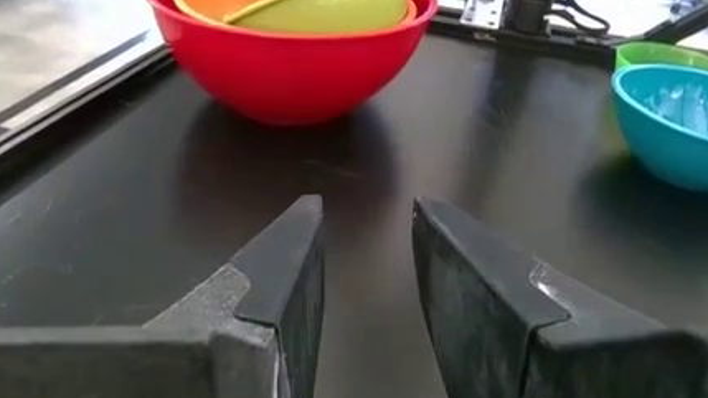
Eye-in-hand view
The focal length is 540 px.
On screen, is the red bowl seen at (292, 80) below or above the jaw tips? Above.
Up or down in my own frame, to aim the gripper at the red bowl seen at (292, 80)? down
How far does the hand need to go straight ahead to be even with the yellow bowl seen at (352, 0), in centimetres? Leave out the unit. 32.5
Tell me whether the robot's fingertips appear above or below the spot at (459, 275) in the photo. Above.
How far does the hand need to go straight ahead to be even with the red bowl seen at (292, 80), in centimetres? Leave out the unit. 29.2
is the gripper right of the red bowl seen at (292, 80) Yes.
